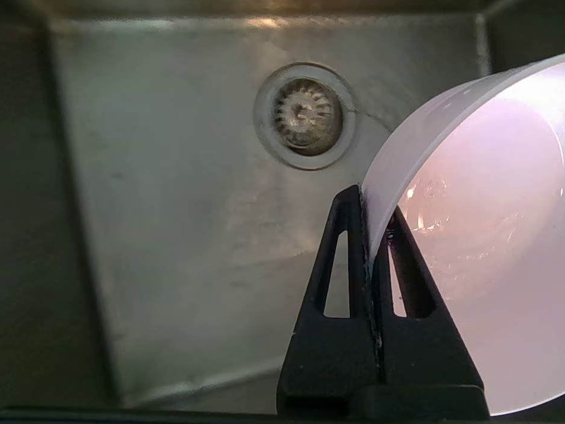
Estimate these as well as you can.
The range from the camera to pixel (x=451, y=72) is 17.9 inches.
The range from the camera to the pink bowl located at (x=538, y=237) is 6.4 inches.
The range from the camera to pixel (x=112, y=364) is 16.0 inches.
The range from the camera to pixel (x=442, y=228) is 6.4 inches.
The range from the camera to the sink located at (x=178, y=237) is 16.0 inches.
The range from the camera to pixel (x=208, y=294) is 16.2 inches.
